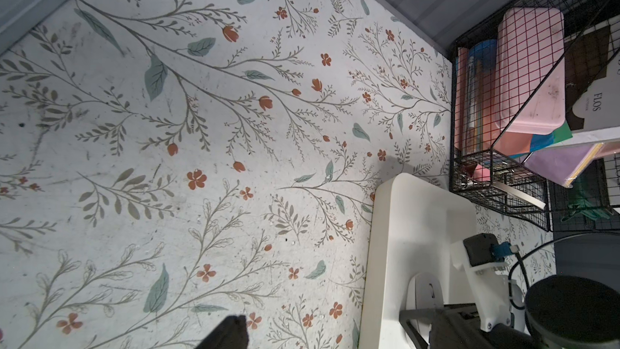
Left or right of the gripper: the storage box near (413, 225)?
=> Should be right.
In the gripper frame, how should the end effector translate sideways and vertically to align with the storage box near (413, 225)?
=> It's 11.1 cm to the right and 12.8 cm down in the gripper's frame.
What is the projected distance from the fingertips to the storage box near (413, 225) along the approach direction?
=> Around 24.2 cm to go.
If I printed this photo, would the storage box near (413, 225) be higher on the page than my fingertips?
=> Yes.
